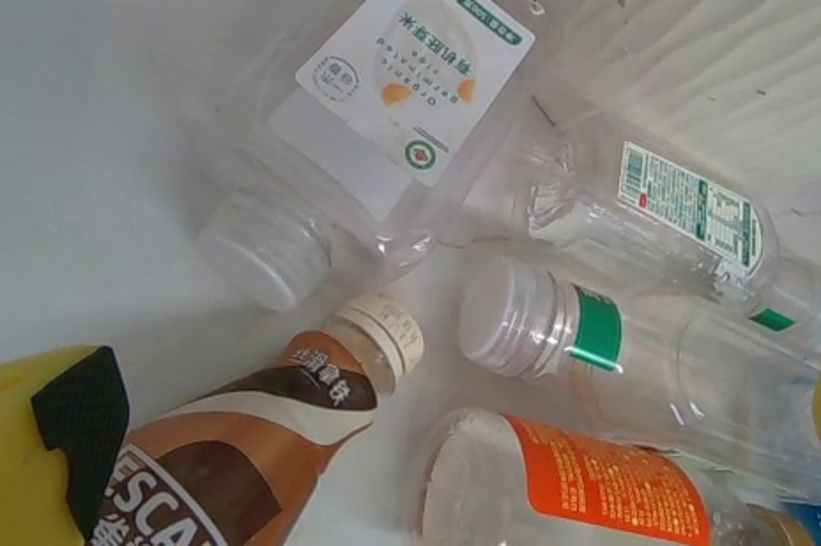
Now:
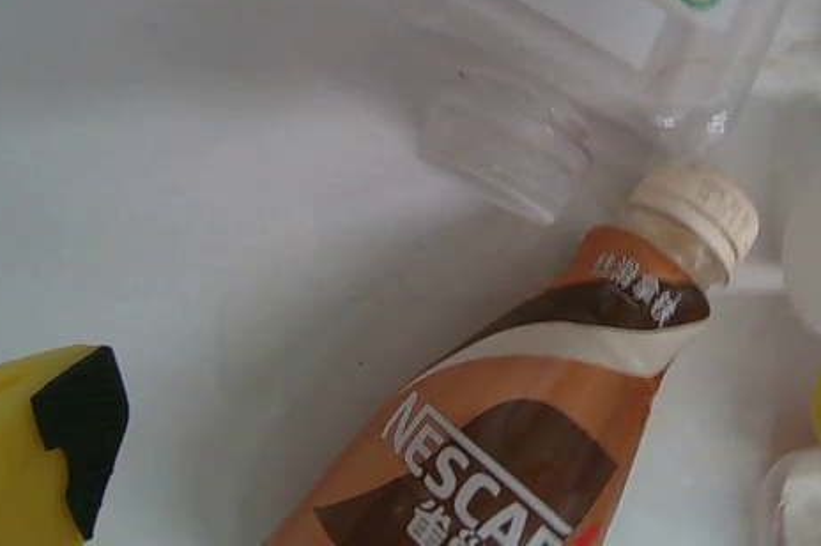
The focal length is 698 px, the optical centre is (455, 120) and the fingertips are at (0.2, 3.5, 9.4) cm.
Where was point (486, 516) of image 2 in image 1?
[161, 526]
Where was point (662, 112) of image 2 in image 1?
[383, 233]
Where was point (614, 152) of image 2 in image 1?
[345, 260]
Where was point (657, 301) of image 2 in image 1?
[335, 385]
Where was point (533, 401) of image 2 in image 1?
[224, 444]
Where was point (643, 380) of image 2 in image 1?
[315, 446]
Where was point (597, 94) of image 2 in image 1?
[342, 214]
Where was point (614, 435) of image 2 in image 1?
[284, 484]
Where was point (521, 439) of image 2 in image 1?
[206, 470]
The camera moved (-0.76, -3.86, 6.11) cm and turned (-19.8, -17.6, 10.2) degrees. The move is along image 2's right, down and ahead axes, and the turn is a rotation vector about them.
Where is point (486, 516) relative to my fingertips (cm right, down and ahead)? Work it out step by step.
In image 1: (161, 526)
Lens distortion: small
Corrected for the turn = (161, 526) rotated by (19.8, 17.6, -10.2) degrees = (454, 253)
Disparity in y = 253 - 516 = -263 px
Pixels from centre = 253 - 120 = 133 px
Depth = (focal length * move down - pixels from centre * move ahead) / disparity = (698 * (-3.86) - 133 * 6.11) / (-263) = (-2694.28 - 812.63) / (-263) = -3506.91 / (-263) = 13.3 cm
Right of the camera = (x - centre x) * depth / focal length = (486 - 455) * 13.3 / 698 = 0.6 cm
Down from the camera = (y - centre y) * depth / focal length = (516 - 120) * 13.3 / 698 = 7.5 cm
Offset = (right, down, depth) - fingertips = (0.6, 7.5, 13.3) - (0.2, 3.5, 9.4) = (0.4, 4.0, 3.9) cm
Between the fingers? no
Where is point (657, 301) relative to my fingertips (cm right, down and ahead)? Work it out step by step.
In image 1: (335, 385)
Lens distortion: small
Corrected for the turn = (335, 385) rotated by (19.8, 17.6, -10.2) degrees = (578, 129)
Disparity in y = 129 - 301 = -172 px
Pixels from centre = 129 - 120 = 9 px
Depth = (focal length * move down - pixels from centre * move ahead) / disparity = (698 * (-3.86) - 9 * 6.11) / (-172) = (-2694.28 - 54.99) / (-172) = -2749.27 / (-172) = 16.0 cm
Right of the camera = (x - centre x) * depth / focal length = (657 - 455) * 16.0 / 698 = 4.6 cm
Down from the camera = (y - centre y) * depth / focal length = (301 - 120) * 16.0 / 698 = 4.1 cm
Offset = (right, down, depth) - fingertips = (4.6, 4.1, 16.0) - (0.2, 3.5, 9.4) = (4.4, 0.6, 6.6) cm
Between the fingers? no
